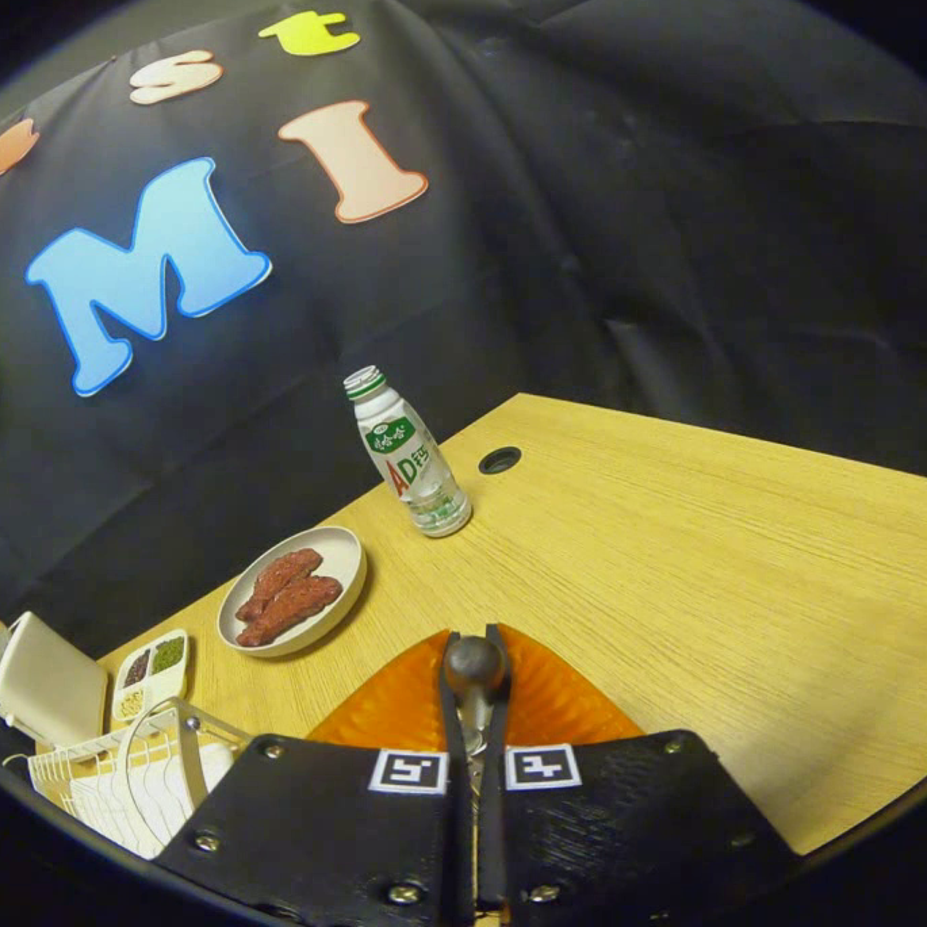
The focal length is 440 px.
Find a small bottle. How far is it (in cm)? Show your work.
Pixel: (401, 444)
Edge pixels: (376, 470), (431, 434)
Size in pixels = sqrt((431 - 376)**2 + (470 - 434)**2) = 66 px
Real size ~ 6.1 cm
Distance = focal length * real size / size in pixels = 440 * 6.1 / 66 = 40.7 cm
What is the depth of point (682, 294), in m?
0.657
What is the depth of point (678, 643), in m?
0.217
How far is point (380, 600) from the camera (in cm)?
38.5
